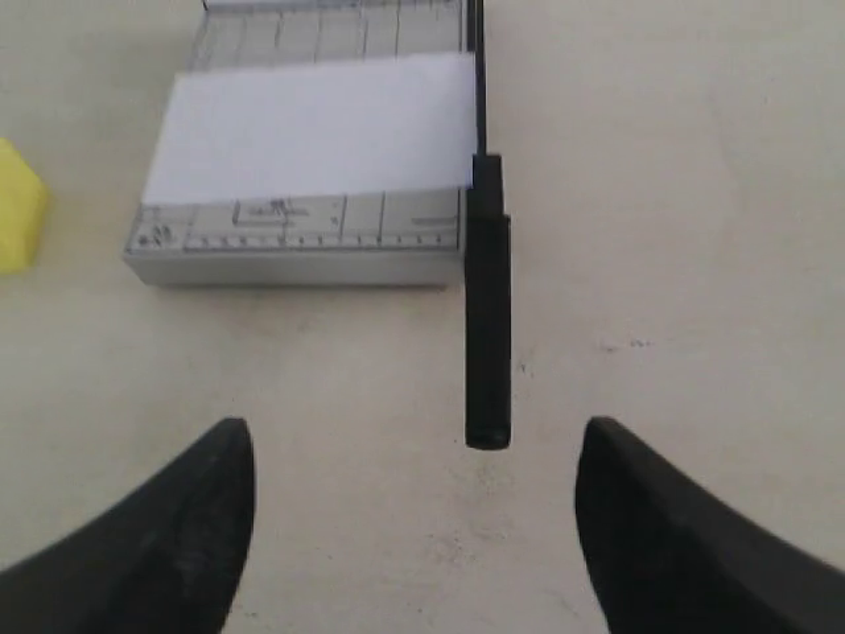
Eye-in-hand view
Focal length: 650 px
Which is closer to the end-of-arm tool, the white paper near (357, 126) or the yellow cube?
the white paper
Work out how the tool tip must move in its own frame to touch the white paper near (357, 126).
left by 0.032 m, up by 0.030 m and forward by 0.279 m
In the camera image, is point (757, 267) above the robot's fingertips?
yes
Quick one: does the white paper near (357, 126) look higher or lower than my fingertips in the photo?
higher
